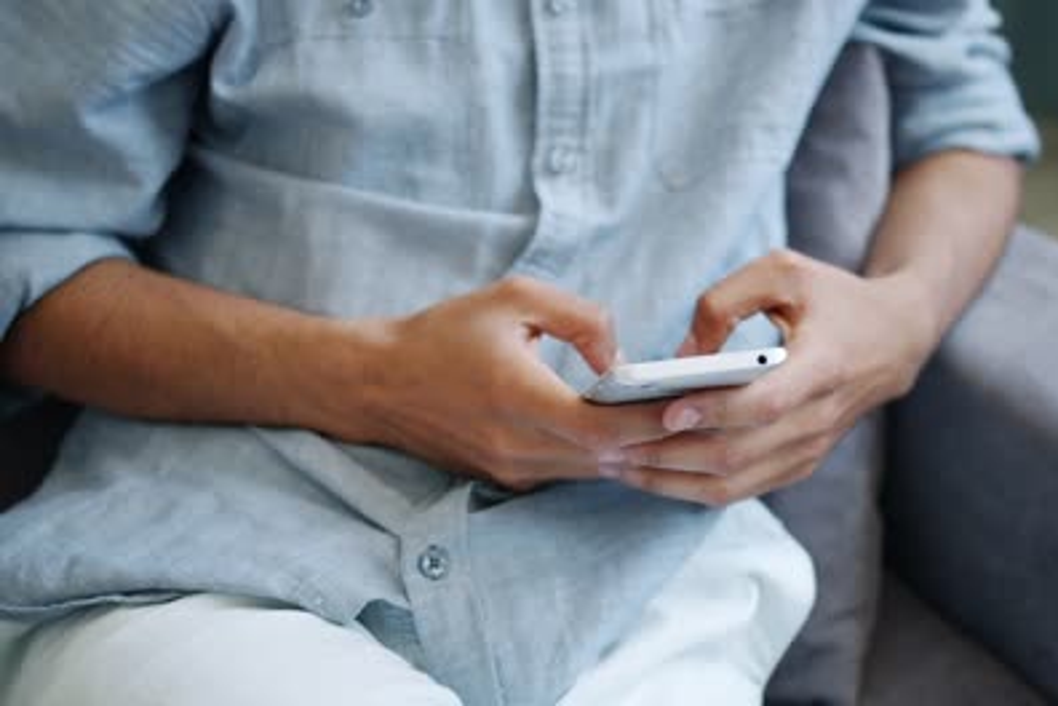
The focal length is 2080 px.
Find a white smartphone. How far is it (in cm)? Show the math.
Location: (682, 375)
Edge pixels: (583, 394), (784, 359)
Span in the image = √((784 − 583)² + (394 − 359)²) = 204 px
Physical span ≈ 8.5 cm
Distance from the camera = focal length × physical span ÷ span in the image = 2080 × 8.5 ÷ 204 = 86.7 cm
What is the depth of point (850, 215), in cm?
113.9
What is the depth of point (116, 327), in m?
1.01
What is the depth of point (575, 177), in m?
1.04
